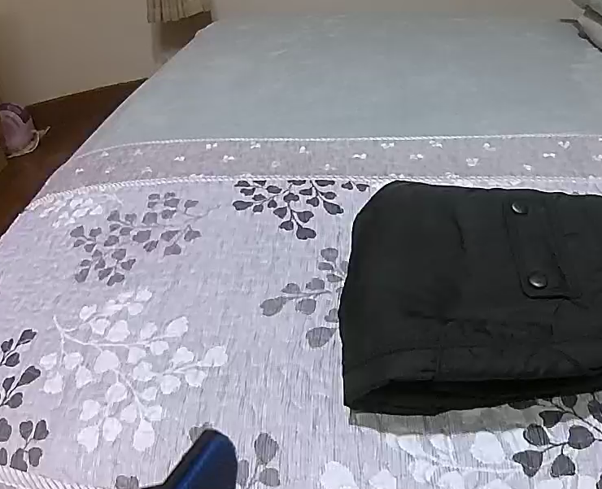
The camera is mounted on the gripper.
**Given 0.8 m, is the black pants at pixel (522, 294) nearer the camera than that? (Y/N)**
Y.

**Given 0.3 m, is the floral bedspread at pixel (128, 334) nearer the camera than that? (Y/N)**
N.

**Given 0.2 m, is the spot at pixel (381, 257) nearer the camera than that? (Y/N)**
N.

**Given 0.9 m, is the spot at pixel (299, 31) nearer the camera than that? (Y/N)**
N.

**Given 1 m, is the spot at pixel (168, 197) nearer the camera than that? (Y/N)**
Y.

